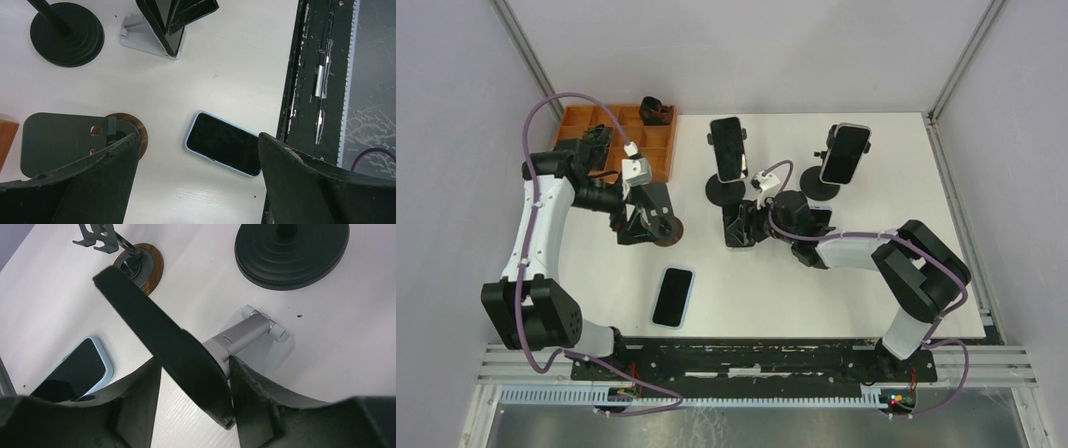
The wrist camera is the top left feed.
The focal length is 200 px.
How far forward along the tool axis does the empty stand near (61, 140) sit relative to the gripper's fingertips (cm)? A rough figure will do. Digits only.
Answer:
4
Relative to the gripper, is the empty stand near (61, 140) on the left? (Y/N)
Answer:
Y
